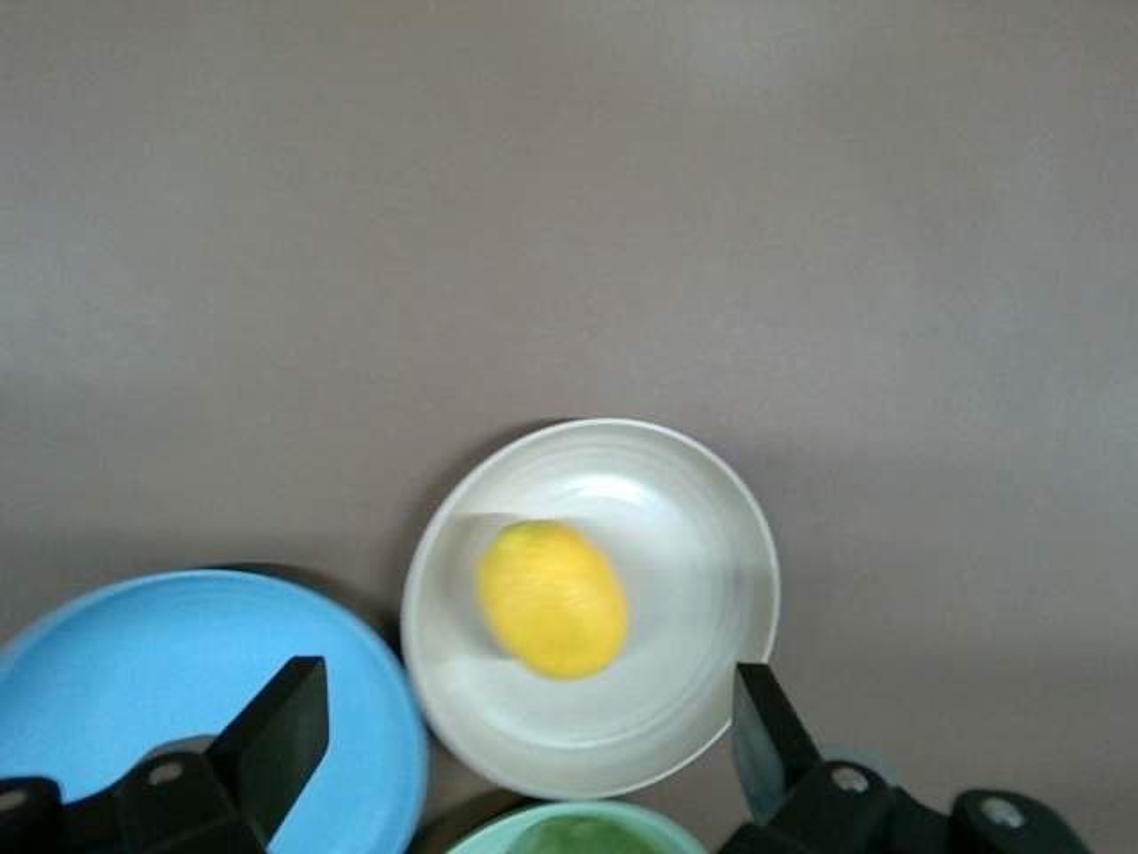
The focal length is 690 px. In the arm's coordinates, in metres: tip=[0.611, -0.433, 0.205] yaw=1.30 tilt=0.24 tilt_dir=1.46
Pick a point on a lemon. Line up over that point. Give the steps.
Lemon: at (553, 598)
Where the gripper would land: (468, 544)
Gap right in the image ≈ 0.034 m
Gap up in the image ≈ -0.017 m
Image right, in the arm's axes = (cos(yaw), sin(yaw)) = (cos(1.30), sin(1.30)) = (0.267, 0.964)
Image up, in the arm's axes = (-sin(yaw), cos(yaw)) = (-0.964, 0.267)
Move = gap right · image right + gap up · image up = 0.034 · (0.267, 0.964) + (-0.017) · (-0.964, 0.267) = (0.025, 0.028) m
New position = tip + move = (0.611, -0.433) + (0.025, 0.028) = (0.636, -0.405) m
Distance to move = √(0.025² + 0.028²) = 0.038 m
Lined up before moving (within 0.02 m)? 0.038 ≥ 0.02, so no
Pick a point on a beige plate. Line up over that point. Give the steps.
Beige plate: at (703, 532)
Where the gripper would land: (468, 544)
Gap right in the image ≈ 0.125 m
Gap up in the image ≈ -0.003 m
Image right, in the arm's axes = (cos(yaw), sin(yaw)) = (cos(1.30), sin(1.30)) = (0.267, 0.964)
Image up, in the arm's axes = (-sin(yaw), cos(yaw)) = (-0.964, 0.267)
Move = gap right · image right + gap up · image up = 0.125 · (0.267, 0.964) + (-0.003) · (-0.964, 0.267) = (0.036, 0.120) m
New position = tip + move = (0.611, -0.433) + (0.036, 0.120) = (0.647, -0.313) m
Distance to move = √(0.036² + 0.120²) = 0.125 m
Lined up before moving (within 0.02 m)? 0.125 ≥ 0.02, so no
